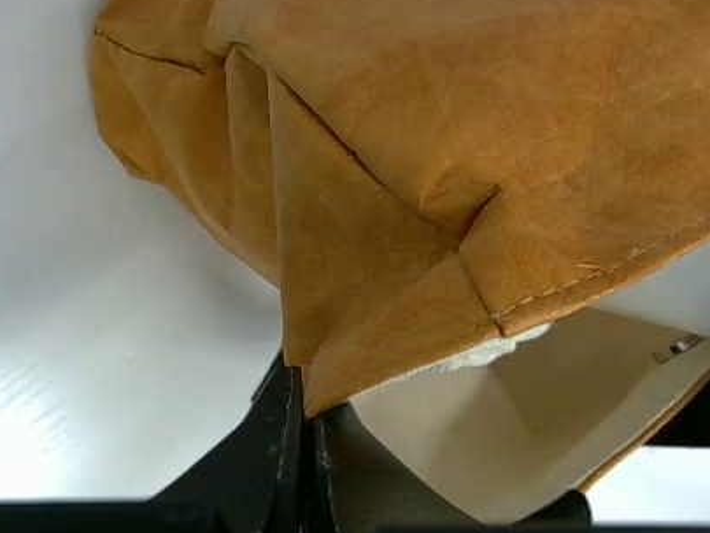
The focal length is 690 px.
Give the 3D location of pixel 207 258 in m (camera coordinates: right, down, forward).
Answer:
(-0.077, -0.004, 0.351)

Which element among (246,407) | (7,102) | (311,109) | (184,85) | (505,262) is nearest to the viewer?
(505,262)

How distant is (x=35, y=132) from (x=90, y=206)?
39 mm

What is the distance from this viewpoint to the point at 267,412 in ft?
0.371

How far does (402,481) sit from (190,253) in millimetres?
274

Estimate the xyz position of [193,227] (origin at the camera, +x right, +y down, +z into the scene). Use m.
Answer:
(-0.082, -0.020, 0.341)

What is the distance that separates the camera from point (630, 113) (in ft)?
0.432

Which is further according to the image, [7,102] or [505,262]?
[7,102]

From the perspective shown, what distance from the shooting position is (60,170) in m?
0.293

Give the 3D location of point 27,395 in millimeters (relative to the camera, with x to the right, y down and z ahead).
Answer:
(-151, 59, 301)

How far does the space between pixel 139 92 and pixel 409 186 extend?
0.173 meters

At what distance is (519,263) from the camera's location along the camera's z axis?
11.5 centimetres

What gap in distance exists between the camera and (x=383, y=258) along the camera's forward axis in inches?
5.39

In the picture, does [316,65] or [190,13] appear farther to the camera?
[190,13]

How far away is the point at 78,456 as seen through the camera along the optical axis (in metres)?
0.324

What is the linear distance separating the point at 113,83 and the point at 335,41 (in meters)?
0.162

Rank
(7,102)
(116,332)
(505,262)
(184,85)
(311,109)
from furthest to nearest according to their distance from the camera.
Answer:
(116,332) → (7,102) → (184,85) → (311,109) → (505,262)

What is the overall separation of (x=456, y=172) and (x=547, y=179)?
0.053ft

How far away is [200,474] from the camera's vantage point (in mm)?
88

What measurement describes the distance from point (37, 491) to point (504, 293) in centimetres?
28.7

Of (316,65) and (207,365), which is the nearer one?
(316,65)

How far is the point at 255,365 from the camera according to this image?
1.261 feet

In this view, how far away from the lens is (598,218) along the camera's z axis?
120 mm
